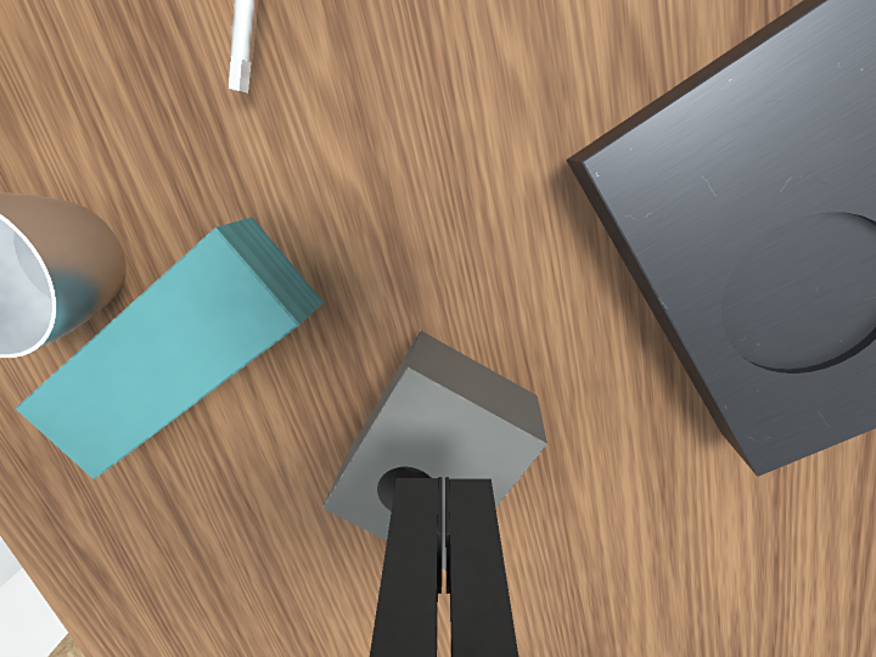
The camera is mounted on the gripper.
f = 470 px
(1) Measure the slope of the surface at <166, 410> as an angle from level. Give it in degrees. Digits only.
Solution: 0
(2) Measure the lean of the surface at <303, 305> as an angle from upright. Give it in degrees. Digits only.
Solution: 0
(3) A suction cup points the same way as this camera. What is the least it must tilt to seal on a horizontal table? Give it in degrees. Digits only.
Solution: 22
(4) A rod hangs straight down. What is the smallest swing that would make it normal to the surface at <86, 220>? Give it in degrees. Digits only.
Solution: 77
